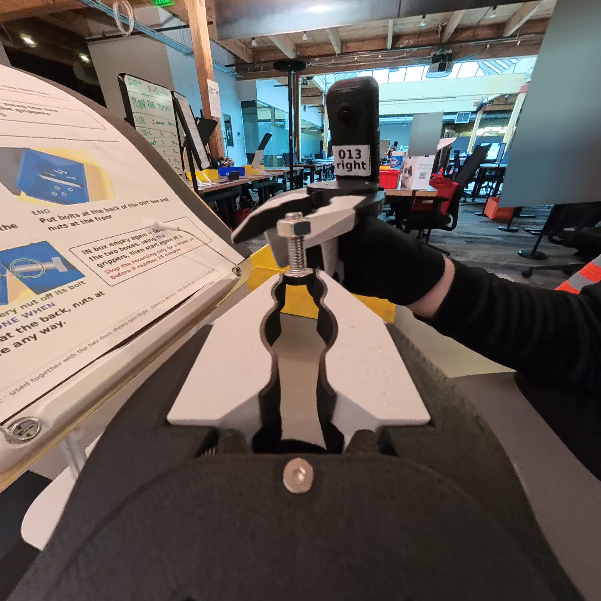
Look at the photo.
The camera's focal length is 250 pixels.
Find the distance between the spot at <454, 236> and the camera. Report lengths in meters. About 3.446 meters
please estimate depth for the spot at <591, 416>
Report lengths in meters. About 0.289 meters
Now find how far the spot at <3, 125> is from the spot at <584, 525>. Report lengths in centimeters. About 59.3 centimeters
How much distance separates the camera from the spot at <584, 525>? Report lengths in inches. About 8.8 inches
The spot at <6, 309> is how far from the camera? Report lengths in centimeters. About 14.6 centimeters
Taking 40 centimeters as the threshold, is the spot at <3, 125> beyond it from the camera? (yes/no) No
